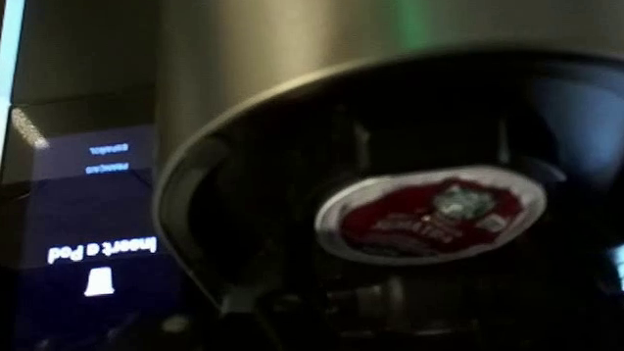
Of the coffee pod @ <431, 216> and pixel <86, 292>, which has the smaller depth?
The coffee pod @ <431, 216>, it seems.
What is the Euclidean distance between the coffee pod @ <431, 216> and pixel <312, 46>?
Roughly 5.4 cm in a straight line.
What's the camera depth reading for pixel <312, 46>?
The camera is 11.6 cm from pixel <312, 46>.
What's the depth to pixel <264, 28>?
Depth: 12.3 cm.
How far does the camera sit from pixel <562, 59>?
It's roughly 11.5 cm from the lens.
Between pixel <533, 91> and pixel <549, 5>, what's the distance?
I get 1.8 cm.
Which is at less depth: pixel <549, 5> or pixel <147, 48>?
Pixel <549, 5> is closer to the camera.
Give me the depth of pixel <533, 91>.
The depth is 12.9 cm.
